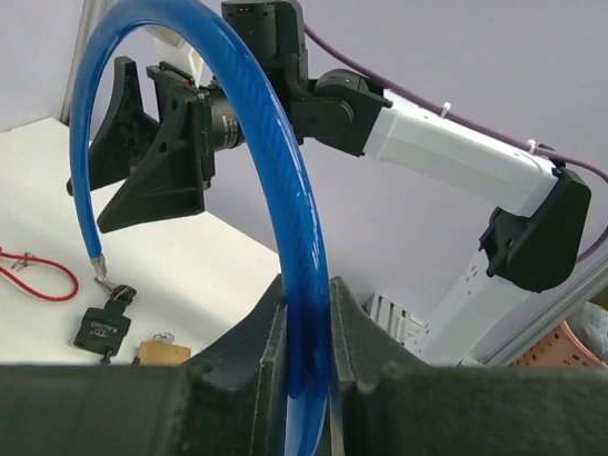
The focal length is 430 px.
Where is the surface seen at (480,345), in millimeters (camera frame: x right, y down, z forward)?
(381, 253, 913)

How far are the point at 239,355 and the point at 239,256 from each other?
74.4cm

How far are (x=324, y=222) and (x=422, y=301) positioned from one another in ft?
0.895

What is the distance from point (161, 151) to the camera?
327 millimetres

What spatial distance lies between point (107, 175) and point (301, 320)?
13.01 inches

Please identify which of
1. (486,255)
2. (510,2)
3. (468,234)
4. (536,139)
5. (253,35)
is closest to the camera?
(253,35)

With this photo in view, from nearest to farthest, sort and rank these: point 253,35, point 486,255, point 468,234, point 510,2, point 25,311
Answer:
point 253,35
point 486,255
point 25,311
point 510,2
point 468,234

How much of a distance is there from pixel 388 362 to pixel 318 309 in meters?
0.037

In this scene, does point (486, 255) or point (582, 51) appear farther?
point (582, 51)

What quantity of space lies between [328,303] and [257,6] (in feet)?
1.056

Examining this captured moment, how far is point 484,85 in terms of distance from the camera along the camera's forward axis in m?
0.678

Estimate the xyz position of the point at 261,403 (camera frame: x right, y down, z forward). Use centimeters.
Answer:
(-0.6, 2.6, 6.3)

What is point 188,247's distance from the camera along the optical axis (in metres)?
0.771

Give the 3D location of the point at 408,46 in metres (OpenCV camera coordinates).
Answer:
(0.167, -0.290, 0.680)

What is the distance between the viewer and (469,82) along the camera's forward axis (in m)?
0.682

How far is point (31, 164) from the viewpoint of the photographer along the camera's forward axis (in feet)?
2.437

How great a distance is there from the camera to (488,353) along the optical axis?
2.999ft

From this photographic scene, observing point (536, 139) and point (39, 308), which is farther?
point (536, 139)

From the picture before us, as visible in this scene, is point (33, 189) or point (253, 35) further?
point (33, 189)

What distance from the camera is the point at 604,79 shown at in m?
0.631

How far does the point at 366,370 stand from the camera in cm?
7.1

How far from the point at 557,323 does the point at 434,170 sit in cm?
61.1

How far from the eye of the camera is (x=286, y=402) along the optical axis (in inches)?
4.29
